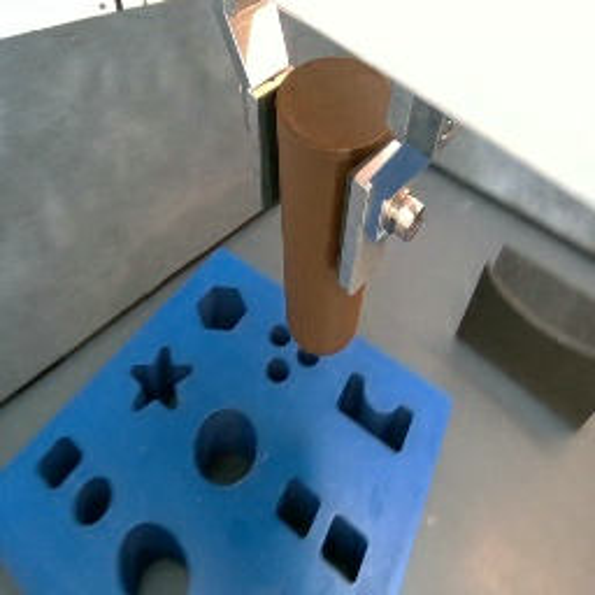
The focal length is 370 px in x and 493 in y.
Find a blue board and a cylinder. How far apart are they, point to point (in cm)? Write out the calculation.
Blue board: pixel (238, 456), depth ≈ 28.8 cm
Cylinder: pixel (331, 112), depth ≈ 12.5 cm
Offset across the image ≈ 15.2 cm
Depth offset = 28.8 − 12.5 = 16.3 cm
Distance = √(offset across the image² + depth offset²) = √(15.2² + 16.3²) = 22.3 cm
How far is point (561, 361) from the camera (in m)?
0.31
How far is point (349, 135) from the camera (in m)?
0.12
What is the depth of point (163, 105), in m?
0.40
